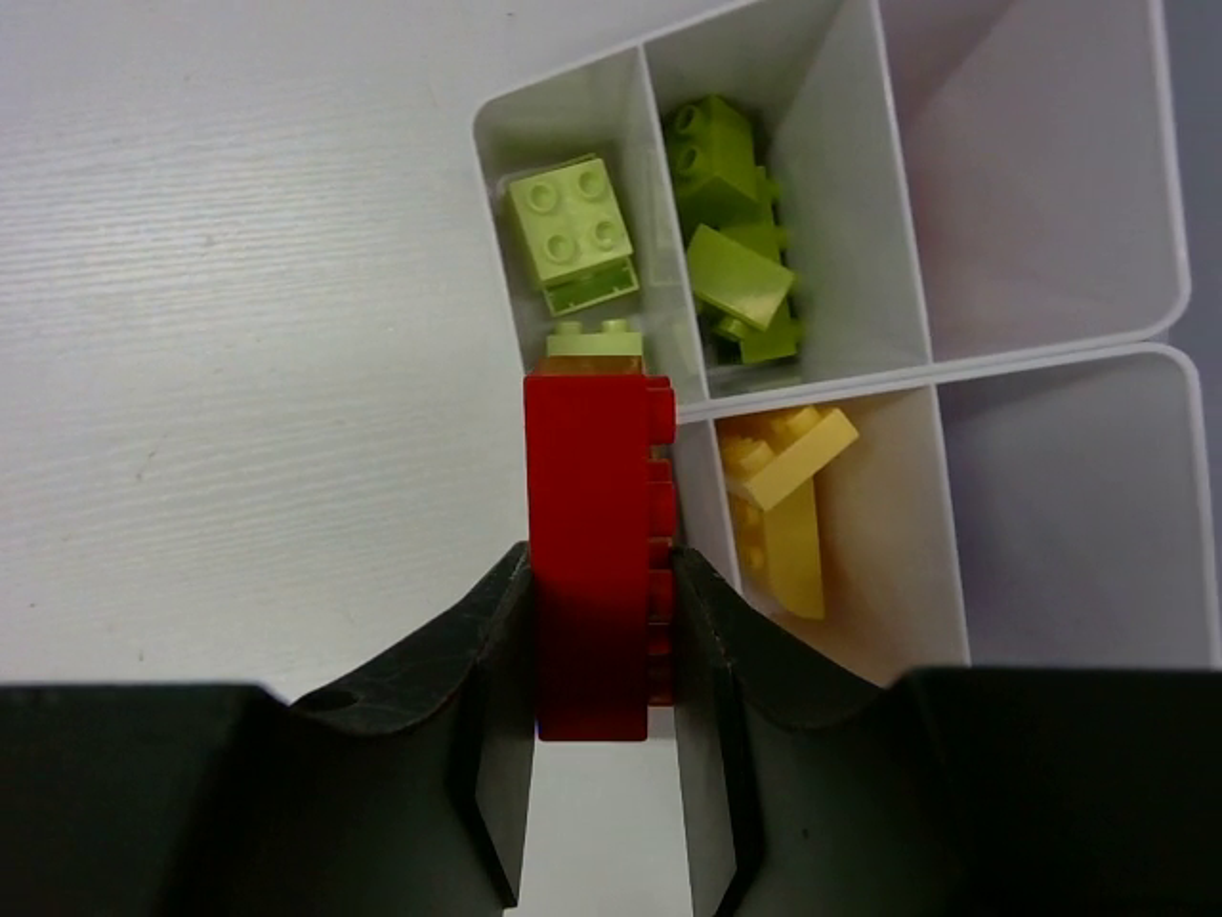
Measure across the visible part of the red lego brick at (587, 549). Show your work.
Real span ≈ 2.3 cm
Opposite edges: (531, 549), (665, 549)
Span in pixels = 665 - 531 = 134 px
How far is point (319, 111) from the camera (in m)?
0.265
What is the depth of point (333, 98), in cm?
26.5
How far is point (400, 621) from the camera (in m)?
0.287
